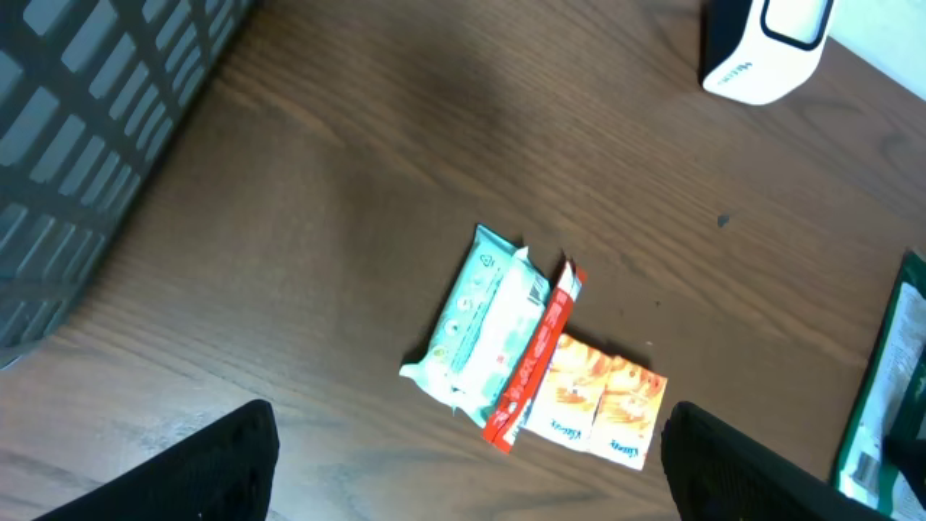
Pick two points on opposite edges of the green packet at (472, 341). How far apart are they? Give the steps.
Physical span ≈ 12.9 cm
Opposite edges: (440, 402), (523, 247)
Span in the image = sqrt((523 - 440)^2 + (402 - 247)^2) = 176 px
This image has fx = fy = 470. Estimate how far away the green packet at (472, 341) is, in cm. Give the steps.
Depth = focal length * physical span / span in the image = 470 * 12.9 / 176 = 34.4 cm
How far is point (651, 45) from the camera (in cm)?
44.1
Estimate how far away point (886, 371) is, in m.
0.487
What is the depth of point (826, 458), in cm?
45.3
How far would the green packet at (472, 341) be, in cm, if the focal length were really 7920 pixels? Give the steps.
Depth = focal length * physical span / span in the image = 7920 * 12.9 / 176 = 580.5 cm
